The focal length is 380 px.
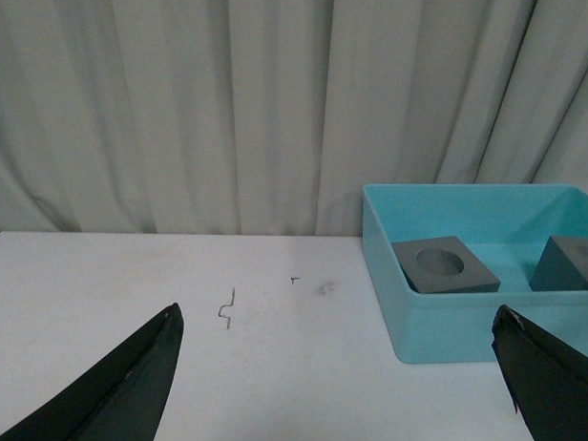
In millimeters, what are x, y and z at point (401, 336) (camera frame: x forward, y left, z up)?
(378, -108, -116)

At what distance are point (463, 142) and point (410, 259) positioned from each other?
0.20 m

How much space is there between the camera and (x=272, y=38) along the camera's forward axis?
0.43 meters

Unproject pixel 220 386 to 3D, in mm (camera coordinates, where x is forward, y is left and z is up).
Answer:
(368, 71, -162)

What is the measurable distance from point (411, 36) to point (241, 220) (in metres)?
0.34

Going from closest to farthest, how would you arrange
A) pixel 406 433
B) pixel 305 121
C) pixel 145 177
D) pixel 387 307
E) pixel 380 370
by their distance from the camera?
pixel 406 433
pixel 380 370
pixel 387 307
pixel 305 121
pixel 145 177

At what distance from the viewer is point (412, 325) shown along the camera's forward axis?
1.183 feet

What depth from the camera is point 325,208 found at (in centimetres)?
57.0

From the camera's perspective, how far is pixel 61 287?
19.34 inches

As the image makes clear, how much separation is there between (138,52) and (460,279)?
432 mm

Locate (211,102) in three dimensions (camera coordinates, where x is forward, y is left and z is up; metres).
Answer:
(0.481, 0.103, 0.148)

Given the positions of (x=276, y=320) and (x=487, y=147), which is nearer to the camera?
(x=276, y=320)

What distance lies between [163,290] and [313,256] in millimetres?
212

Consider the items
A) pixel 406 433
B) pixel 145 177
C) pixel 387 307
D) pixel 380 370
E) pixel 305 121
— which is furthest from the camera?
pixel 145 177

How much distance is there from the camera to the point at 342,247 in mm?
576

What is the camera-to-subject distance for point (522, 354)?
87 mm

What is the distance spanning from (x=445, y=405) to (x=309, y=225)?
318 millimetres

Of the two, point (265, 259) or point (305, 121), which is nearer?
point (305, 121)

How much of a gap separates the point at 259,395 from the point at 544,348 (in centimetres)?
32.4

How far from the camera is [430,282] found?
37.9cm

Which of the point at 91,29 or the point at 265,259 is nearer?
the point at 91,29

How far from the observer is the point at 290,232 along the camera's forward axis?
0.60m

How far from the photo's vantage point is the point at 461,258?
1.362 ft
